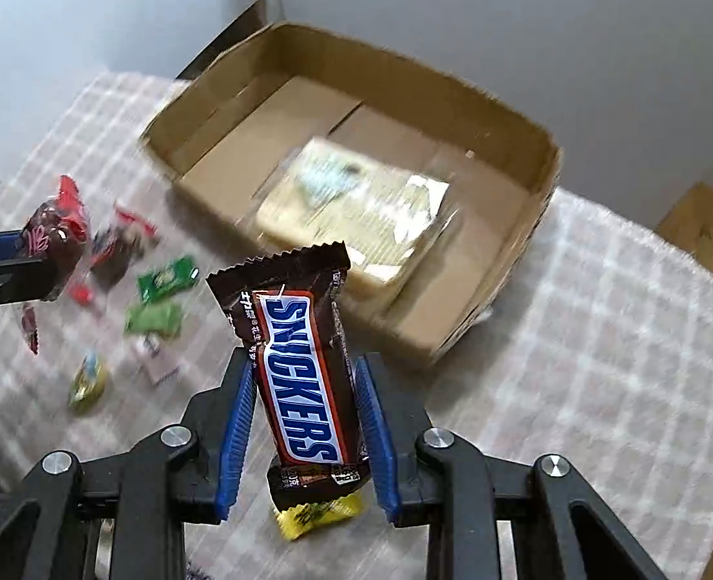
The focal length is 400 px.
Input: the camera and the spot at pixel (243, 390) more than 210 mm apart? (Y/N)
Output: N
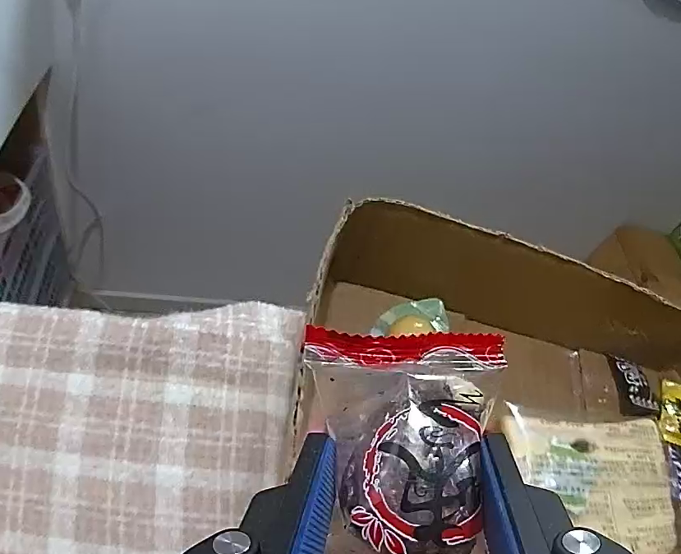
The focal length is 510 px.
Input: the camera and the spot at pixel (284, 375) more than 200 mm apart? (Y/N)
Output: Y
